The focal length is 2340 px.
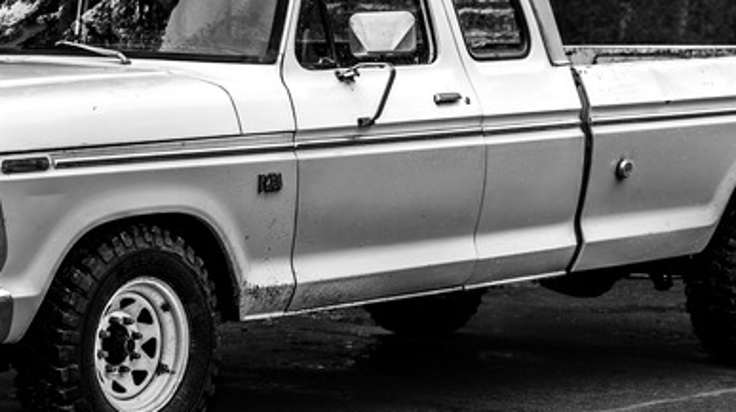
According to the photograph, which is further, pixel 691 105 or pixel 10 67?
pixel 691 105

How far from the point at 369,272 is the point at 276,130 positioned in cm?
80

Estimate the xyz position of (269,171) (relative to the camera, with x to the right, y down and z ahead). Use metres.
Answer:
(-0.36, -0.12, 8.46)

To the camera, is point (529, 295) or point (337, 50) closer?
point (337, 50)

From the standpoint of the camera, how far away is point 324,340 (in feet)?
38.2

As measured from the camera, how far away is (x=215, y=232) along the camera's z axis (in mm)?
8306

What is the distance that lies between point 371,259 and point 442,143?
1.85 ft

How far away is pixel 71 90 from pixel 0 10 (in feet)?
5.13

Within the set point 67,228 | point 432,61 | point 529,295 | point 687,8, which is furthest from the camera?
point 687,8

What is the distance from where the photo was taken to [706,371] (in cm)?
1074

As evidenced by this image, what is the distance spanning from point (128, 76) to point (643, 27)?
13.0 meters

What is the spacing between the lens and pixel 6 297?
295 inches

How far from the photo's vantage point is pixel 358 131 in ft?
29.0

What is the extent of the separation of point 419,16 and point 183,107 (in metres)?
1.61

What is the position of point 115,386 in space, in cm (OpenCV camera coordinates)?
(-88, 63, 810)

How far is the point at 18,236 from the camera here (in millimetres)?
7523

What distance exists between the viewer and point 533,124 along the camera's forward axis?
9.61 metres

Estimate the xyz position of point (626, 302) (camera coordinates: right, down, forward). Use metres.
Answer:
(1.47, 0.55, 13.44)

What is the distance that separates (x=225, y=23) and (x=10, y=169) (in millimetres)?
1586

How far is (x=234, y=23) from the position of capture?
28.9 feet

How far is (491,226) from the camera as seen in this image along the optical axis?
374 inches

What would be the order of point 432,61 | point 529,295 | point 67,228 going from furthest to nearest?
point 529,295, point 432,61, point 67,228

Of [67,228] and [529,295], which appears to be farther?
[529,295]
